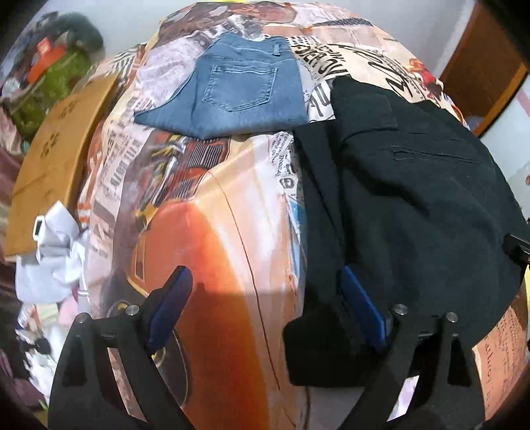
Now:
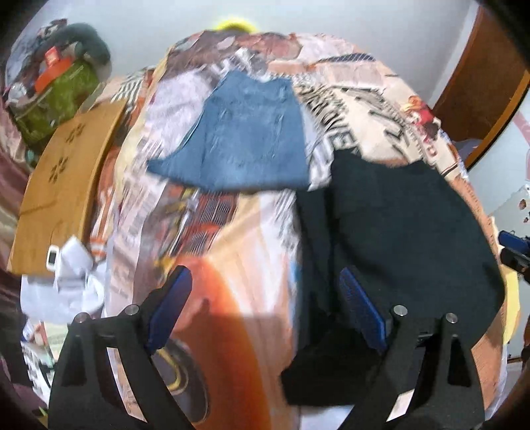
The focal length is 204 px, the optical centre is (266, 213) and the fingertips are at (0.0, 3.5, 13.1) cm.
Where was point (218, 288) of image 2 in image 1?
[203, 235]
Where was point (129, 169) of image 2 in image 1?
[114, 123]
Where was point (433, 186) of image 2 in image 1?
[444, 124]
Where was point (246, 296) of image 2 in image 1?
[237, 241]
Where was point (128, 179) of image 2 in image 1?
[113, 130]
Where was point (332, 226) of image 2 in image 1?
[337, 156]
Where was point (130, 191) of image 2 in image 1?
[115, 141]
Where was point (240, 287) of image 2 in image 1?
[230, 231]
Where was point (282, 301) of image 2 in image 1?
[281, 245]
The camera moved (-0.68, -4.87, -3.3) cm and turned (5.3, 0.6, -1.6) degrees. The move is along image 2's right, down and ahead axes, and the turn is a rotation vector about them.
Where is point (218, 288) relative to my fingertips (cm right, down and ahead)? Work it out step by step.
Same point in image 1: (203, 235)
Lens distortion: too large to triangulate
Estimated depth ~ 21.2 cm
Right of the camera ~ -5.3 cm
Down from the camera ~ 8.4 cm
From the fingertips = (right, down, depth) - fingertips = (-5.3, 8.4, 21.2) - (0.0, 3.5, 13.1) = (-5.3, 4.9, 8.1) cm
Between the fingers? no
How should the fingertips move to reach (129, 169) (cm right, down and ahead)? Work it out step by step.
Same point in image 1: (114, 123)
Lens distortion: too large to triangulate
Estimated depth ~ 24.5 cm
Right of the camera ~ -20.1 cm
Down from the camera ~ -6.4 cm
From the fingertips = (right, down, depth) - fingertips = (-20.1, -6.4, 24.5) - (0.0, 3.5, 13.1) = (-20.1, -9.9, 11.4) cm
Between the fingers? no
